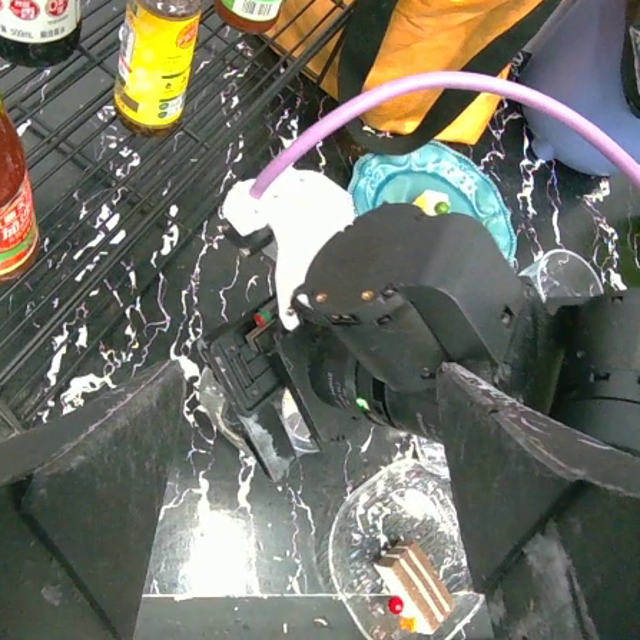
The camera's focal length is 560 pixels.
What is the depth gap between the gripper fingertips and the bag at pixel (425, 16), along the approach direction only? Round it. Close to 37 centimetres.
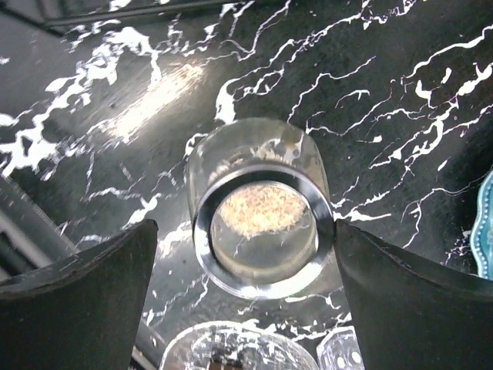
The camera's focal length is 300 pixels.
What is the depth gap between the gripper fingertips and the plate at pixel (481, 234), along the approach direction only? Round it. Close to 4 centimetres.
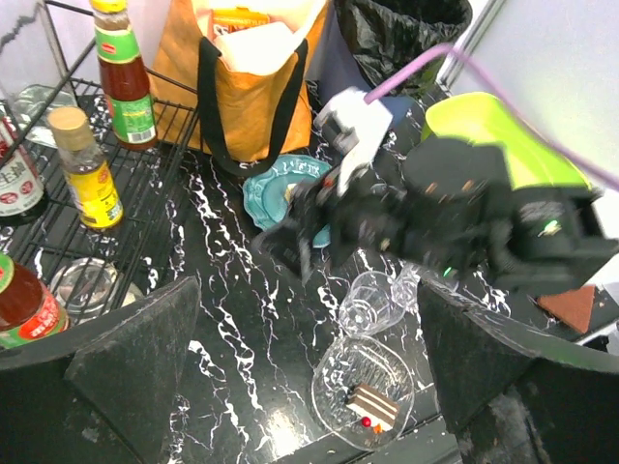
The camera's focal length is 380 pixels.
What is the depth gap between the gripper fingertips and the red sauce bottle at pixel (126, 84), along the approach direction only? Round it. Close to 31 centimetres.
